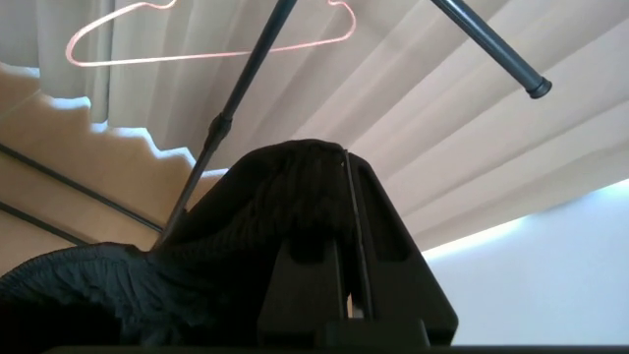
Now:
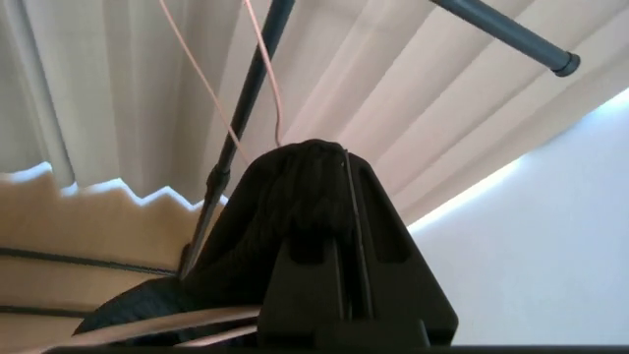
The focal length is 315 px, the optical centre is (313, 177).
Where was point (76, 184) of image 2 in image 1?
[106, 122]
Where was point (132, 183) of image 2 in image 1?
[155, 135]
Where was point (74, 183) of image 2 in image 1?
[105, 121]
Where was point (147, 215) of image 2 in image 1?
[159, 169]
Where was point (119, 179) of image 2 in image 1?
[145, 129]
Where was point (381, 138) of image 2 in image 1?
[389, 160]
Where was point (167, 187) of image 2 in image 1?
[185, 148]
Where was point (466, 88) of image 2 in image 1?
[479, 132]
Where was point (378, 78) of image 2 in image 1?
[398, 98]
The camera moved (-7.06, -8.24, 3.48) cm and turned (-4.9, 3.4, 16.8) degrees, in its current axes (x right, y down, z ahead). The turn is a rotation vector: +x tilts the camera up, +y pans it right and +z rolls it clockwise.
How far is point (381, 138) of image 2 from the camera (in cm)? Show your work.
Match in image 1: (389, 160)
Lens distortion: small
With the camera's turn undone = (389, 160) rotated by (4.9, -3.4, -16.8) degrees = (358, 115)
Shift in x = 358 - 381 = -23 px
Pixels from centre = 358 - 313 = 45 px
Depth = (focal length * move right - pixels from centre * move ahead) / shift = (315 * (-7.06) - 45 * 3.48) / (-23) = (-2223.9 - 156.6) / (-23) = -2380.5 / (-23) = 103.5 cm
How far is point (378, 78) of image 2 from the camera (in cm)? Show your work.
Match in image 1: (398, 98)
Lens distortion: small
With the camera's turn undone = (398, 98) rotated by (4.9, -3.4, -16.8) degrees = (350, 51)
Shift in x = 350 - 378 = -28 px
Pixels from centre = 350 - 313 = 37 px
Depth = (focal length * move right - pixels from centre * move ahead) / shift = (315 * (-7.06) - 37 * 3.48) / (-28) = (-2223.9 - 128.76) / (-28) = -2352.66 / (-28) = 84.0 cm
